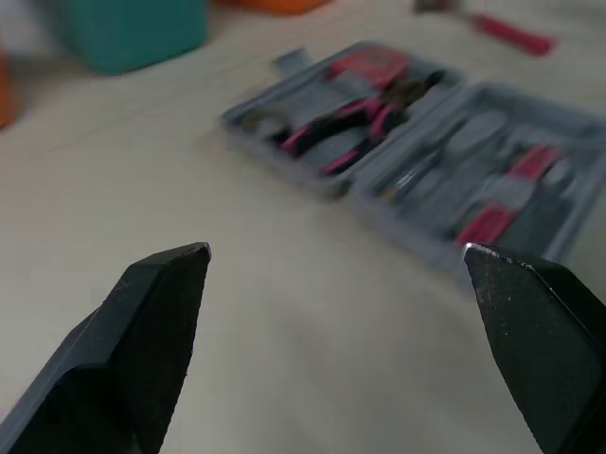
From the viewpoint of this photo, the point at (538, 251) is 21.3 cm away.
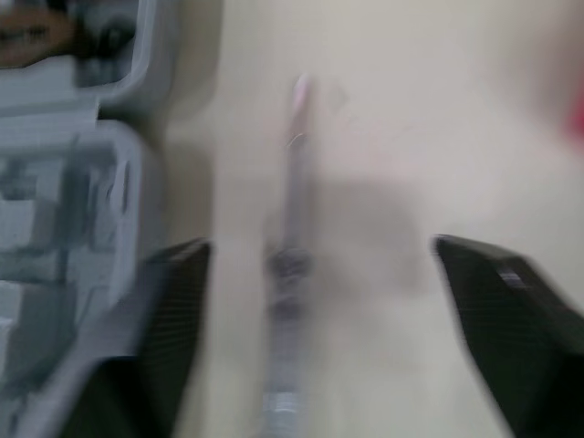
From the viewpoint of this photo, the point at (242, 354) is 11.5 cm away.
